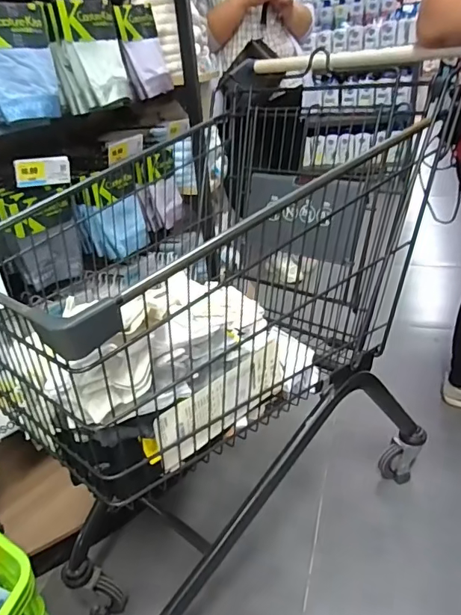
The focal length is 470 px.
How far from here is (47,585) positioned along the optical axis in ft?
3.263

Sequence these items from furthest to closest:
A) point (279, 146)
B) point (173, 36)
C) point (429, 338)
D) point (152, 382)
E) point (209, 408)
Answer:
1. point (429, 338)
2. point (173, 36)
3. point (279, 146)
4. point (209, 408)
5. point (152, 382)

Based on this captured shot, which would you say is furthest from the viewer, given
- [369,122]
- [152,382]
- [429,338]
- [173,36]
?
[429,338]

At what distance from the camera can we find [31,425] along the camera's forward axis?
2.146ft

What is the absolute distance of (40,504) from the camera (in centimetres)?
109.3

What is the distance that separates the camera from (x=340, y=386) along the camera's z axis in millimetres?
877

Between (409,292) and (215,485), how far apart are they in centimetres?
94.0

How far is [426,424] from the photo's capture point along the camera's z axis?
1.546 meters

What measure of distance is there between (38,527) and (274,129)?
103.4 cm

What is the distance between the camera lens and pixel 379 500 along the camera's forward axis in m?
1.181

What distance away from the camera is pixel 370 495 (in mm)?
1203

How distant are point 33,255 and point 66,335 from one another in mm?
504

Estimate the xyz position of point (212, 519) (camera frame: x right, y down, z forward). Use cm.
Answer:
(-4.8, 52.6, 114.2)

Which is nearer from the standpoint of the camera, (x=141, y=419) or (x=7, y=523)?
(x=141, y=419)

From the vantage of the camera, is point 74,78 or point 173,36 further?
point 173,36

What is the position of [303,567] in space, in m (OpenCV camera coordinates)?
(0.162, 0.588, 1.053)

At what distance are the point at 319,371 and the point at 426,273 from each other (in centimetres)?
92.9

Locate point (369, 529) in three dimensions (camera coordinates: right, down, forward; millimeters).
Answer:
(320, 519, 1102)

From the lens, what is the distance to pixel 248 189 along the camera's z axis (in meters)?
1.093

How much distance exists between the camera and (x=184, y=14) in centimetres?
115.3

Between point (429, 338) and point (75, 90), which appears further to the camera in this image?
point (429, 338)

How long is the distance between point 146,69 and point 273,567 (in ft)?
3.832

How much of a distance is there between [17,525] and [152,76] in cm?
107.6
